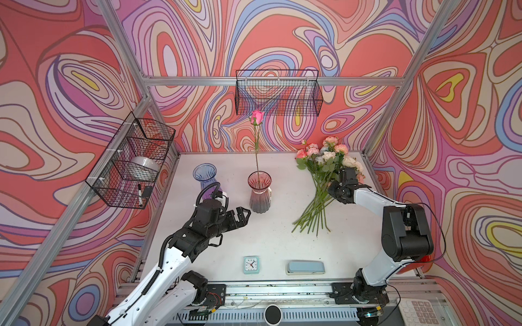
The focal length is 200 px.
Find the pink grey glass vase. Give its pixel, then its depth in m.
(259, 181), 0.893 m
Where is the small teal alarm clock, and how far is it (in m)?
(249, 262), 0.805 m
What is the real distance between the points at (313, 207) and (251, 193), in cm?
31.7
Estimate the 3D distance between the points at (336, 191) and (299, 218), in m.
0.218
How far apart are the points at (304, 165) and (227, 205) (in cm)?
64.6
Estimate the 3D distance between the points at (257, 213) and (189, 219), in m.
0.422
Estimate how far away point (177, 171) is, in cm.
114.4
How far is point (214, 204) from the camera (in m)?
0.586
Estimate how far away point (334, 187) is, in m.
0.894
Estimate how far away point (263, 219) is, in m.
0.953
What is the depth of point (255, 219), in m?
0.954
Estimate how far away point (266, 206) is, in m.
0.936
